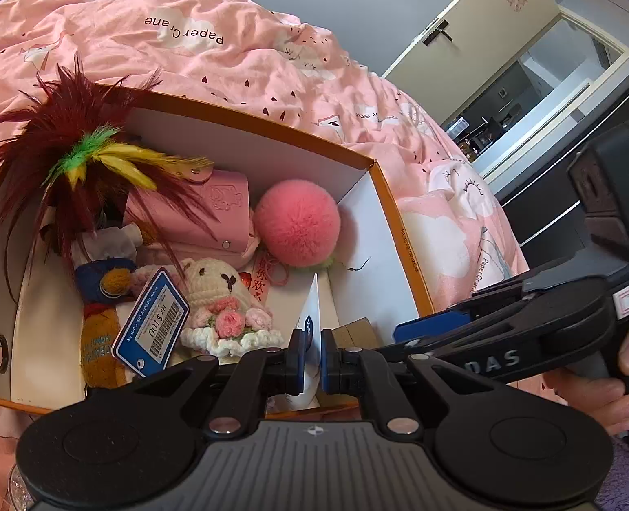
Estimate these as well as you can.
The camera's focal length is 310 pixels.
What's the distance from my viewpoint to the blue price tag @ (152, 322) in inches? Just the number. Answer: 5.8
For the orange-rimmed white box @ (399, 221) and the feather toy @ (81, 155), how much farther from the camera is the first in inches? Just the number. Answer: 5.7
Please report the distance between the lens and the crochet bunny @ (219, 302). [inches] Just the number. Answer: 7.3
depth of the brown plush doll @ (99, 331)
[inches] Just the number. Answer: 5.3
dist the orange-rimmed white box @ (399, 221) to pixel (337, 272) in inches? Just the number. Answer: 3.8
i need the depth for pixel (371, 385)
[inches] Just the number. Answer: 3.0
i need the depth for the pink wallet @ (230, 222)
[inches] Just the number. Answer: 9.5
